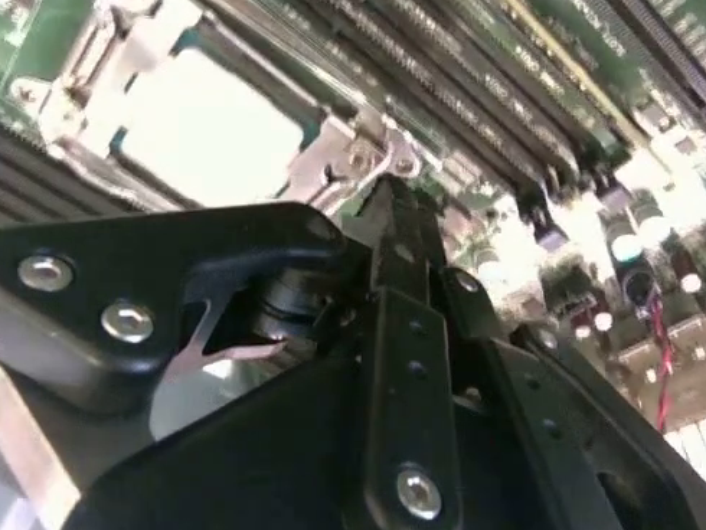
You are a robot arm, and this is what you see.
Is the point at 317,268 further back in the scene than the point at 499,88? No
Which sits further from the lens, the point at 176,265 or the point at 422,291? The point at 422,291
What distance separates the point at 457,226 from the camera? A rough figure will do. 18 centimetres
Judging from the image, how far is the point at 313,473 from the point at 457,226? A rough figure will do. 12 centimetres
